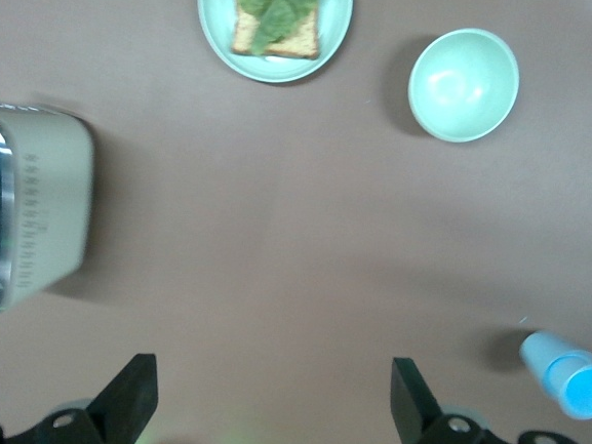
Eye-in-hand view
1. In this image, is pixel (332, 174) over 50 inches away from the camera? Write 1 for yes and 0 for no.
0
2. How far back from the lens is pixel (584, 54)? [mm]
534
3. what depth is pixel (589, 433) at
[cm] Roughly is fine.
66
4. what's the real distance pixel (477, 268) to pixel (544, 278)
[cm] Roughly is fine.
10
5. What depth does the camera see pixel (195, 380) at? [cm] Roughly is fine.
67
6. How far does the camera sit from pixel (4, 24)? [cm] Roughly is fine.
56
